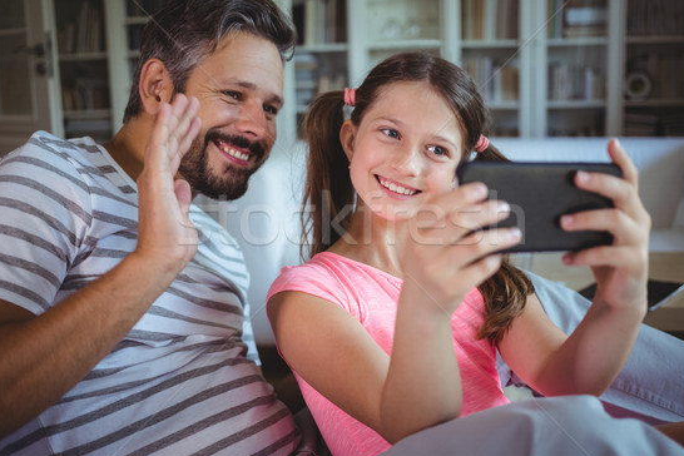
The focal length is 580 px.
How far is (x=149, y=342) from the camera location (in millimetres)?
671

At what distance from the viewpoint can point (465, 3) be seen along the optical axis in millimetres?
2780

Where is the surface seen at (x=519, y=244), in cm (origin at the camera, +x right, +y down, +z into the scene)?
(12, 1, 41)

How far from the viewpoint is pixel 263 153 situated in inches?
35.0

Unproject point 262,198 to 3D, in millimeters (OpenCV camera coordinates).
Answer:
(-167, -62, 1226)

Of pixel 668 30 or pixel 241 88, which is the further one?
pixel 668 30

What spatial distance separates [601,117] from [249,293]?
2463 millimetres

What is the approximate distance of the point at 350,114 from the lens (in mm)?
857

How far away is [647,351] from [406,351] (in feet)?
1.38

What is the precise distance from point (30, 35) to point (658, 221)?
220cm

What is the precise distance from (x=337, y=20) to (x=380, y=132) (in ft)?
7.44

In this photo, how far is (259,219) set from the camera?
48.2 inches

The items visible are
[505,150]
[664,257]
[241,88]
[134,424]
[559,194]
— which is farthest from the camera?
[505,150]

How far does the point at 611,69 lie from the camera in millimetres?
2811

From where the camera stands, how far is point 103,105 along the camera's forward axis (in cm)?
297

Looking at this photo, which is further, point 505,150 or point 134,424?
point 505,150

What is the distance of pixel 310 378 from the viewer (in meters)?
0.57

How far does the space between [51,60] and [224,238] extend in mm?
1846

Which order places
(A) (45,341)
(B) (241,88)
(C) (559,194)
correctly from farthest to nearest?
(B) (241,88) → (A) (45,341) → (C) (559,194)

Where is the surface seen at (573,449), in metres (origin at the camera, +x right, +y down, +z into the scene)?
(0.14, 0.14, 0.36)

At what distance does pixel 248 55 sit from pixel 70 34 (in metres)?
2.40

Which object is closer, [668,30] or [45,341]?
[45,341]

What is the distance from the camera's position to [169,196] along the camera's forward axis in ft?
1.78
